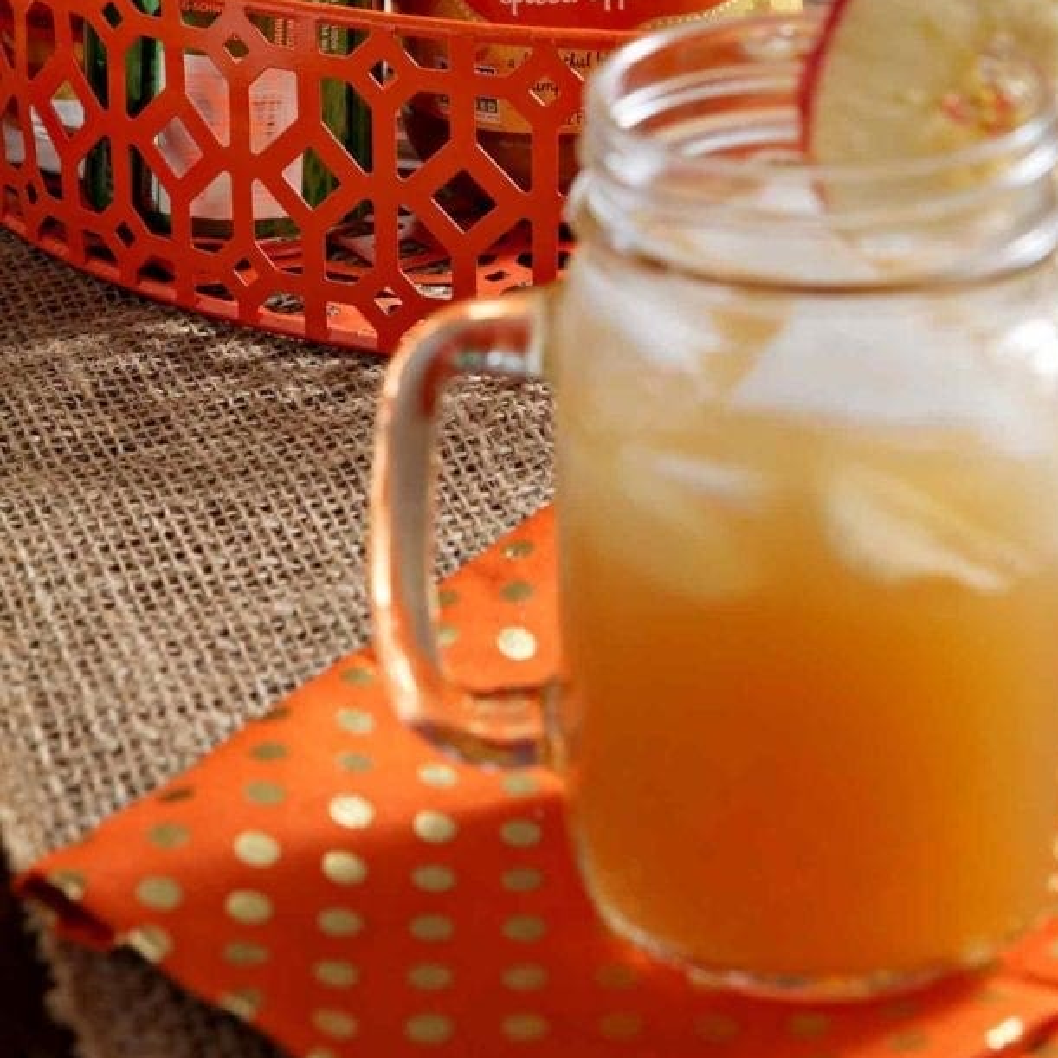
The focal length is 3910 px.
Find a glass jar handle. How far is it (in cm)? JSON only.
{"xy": [416, 530], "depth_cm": 65.2}
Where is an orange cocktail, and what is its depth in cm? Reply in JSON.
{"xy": [812, 629], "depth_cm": 62.2}
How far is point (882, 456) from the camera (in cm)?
61.4
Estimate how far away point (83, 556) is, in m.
0.772
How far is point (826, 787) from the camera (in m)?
0.628
